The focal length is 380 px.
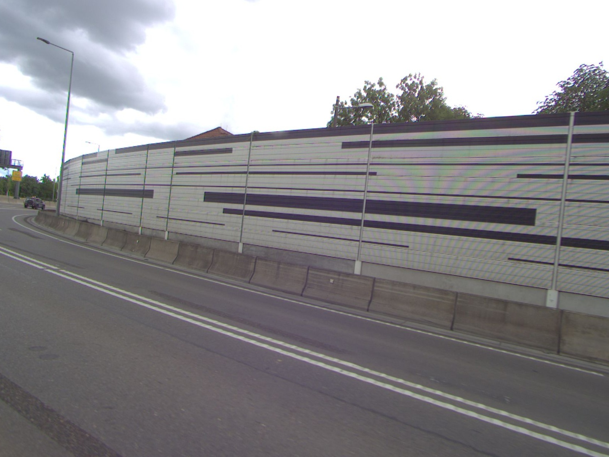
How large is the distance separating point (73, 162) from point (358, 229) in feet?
83.4

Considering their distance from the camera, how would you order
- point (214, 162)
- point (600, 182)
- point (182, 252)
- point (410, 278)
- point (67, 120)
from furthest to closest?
1. point (67, 120)
2. point (214, 162)
3. point (182, 252)
4. point (410, 278)
5. point (600, 182)

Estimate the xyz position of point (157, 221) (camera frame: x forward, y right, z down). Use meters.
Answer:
(17.95, -6.97, -0.33)

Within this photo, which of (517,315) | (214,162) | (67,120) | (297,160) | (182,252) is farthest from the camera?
(67,120)

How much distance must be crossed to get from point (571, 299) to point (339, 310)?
17.5 ft

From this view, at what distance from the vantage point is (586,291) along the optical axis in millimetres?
8275

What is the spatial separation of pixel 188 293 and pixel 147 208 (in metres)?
11.4

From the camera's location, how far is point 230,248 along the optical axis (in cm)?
1460

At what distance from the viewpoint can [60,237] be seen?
19.7 meters

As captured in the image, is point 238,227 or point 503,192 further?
point 238,227

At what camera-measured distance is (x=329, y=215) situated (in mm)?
12016

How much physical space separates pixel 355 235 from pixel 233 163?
604 cm

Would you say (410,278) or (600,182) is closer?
(600,182)

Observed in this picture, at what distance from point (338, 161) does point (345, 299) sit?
443cm

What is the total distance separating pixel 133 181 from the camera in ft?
65.1

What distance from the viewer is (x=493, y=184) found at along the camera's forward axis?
9425mm

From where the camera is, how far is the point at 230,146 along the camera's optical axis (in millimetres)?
14973

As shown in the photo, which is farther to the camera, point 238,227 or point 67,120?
point 67,120

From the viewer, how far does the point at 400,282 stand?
9.20 metres

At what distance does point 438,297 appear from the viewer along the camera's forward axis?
8.63 m

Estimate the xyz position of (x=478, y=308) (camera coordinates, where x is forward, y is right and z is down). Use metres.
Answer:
(8.15, 3.83, 1.69)

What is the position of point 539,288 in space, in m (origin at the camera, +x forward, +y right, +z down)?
(8.77, 5.59, 1.37)

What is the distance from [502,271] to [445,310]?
6.46 feet
